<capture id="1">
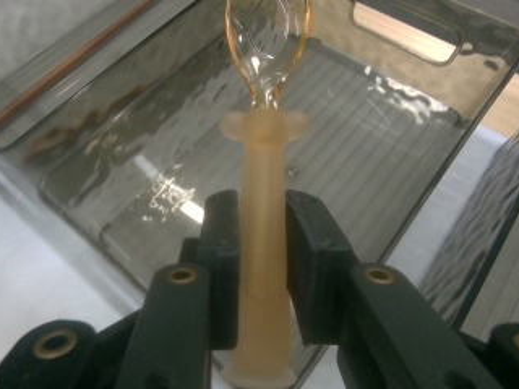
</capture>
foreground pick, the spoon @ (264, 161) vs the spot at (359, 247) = the spoon @ (264, 161)
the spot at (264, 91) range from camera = 95 mm
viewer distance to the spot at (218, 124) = 281 mm
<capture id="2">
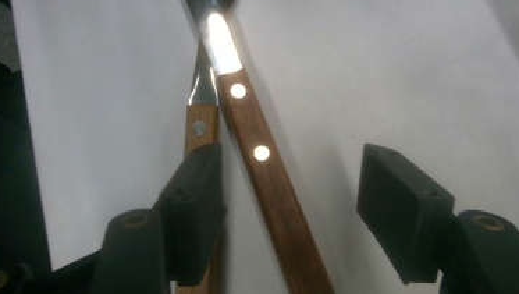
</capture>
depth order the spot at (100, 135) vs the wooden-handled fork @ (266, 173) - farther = the spot at (100, 135)
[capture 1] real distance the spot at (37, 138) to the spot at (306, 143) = 183 mm
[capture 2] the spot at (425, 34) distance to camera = 130 mm
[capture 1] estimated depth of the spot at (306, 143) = 275 mm
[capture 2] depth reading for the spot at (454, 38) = 128 mm
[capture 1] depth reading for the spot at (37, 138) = 188 mm
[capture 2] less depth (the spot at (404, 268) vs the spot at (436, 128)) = the spot at (404, 268)
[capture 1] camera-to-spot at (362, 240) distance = 242 mm
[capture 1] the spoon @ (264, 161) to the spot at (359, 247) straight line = 173 mm
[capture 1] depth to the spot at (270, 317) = 82 mm
